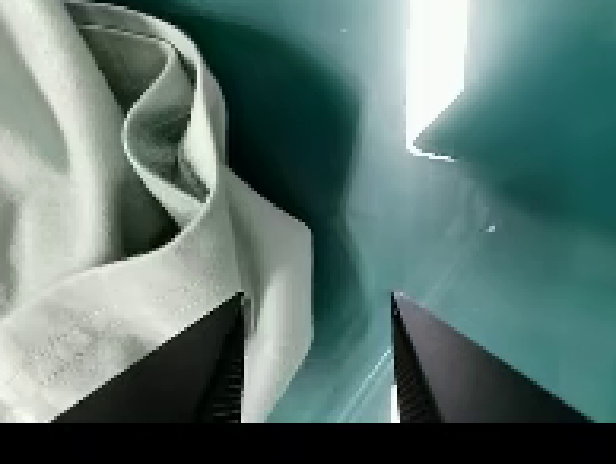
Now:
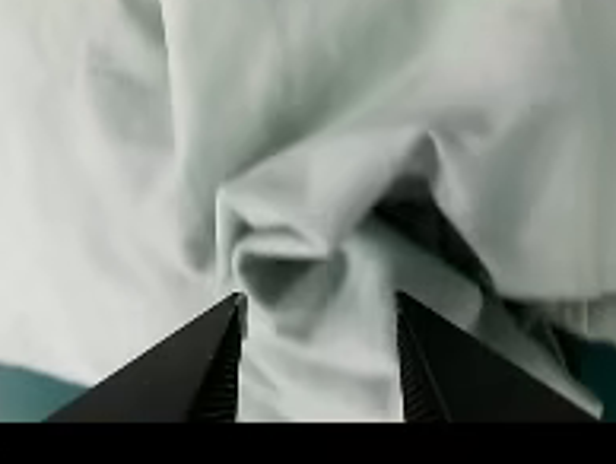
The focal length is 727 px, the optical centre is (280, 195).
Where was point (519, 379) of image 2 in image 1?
on the gripper
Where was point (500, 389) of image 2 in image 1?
on the gripper
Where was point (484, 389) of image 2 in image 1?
on the gripper
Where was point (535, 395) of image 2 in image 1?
on the gripper
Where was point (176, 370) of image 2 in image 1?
on the gripper
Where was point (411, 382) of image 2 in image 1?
on the gripper
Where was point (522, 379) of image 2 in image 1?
on the gripper
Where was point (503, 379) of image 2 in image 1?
on the gripper
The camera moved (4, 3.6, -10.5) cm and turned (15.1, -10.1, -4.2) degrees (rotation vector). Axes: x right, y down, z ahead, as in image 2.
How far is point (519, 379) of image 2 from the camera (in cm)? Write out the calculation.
In image 1: it moves with the camera, so can't triangulate
Depth by eye ≈ 11.7 cm
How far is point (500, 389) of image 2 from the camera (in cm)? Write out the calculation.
In image 1: it moves with the camera, so can't triangulate
Depth by eye ≈ 11.4 cm
